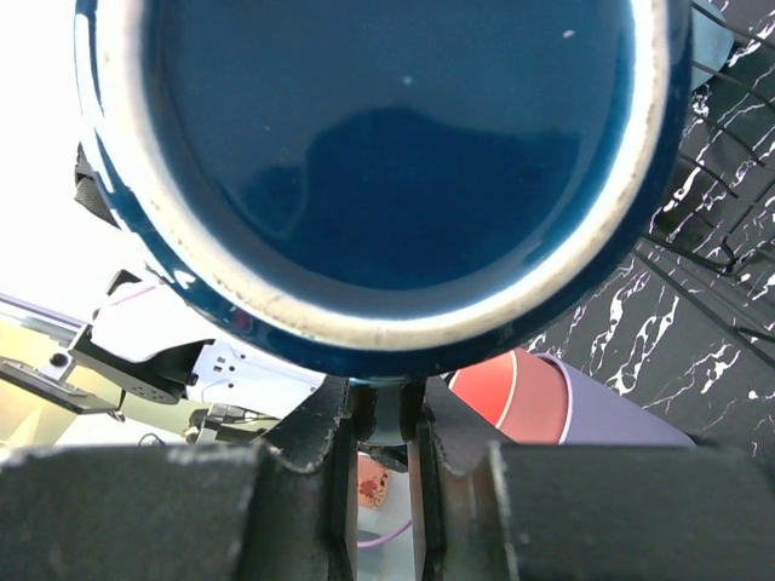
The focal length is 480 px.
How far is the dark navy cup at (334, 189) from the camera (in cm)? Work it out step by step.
Real span ≈ 8.3 cm
Opposite edges: (103, 189), (661, 189)
Apparent span = 661 − 103 = 558 px
Distance = focal length × real span ÷ apparent span = 480 × 8.3 ÷ 558 = 7.1 cm
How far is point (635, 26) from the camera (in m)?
0.066
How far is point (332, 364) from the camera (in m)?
0.074
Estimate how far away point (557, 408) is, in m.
0.272
